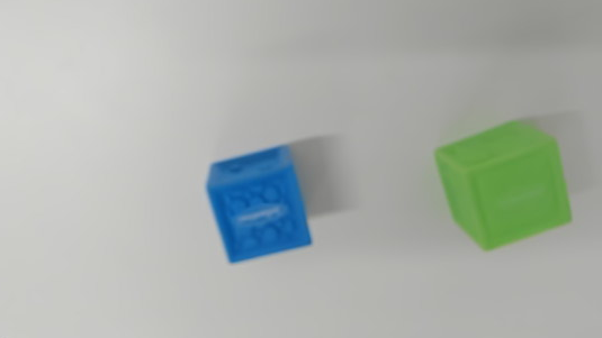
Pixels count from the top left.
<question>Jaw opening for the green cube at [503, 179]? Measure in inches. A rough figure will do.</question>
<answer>3 in</answer>
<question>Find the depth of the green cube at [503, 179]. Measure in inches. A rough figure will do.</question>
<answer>13 in</answer>
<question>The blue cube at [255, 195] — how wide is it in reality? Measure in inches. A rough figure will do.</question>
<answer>2 in</answer>
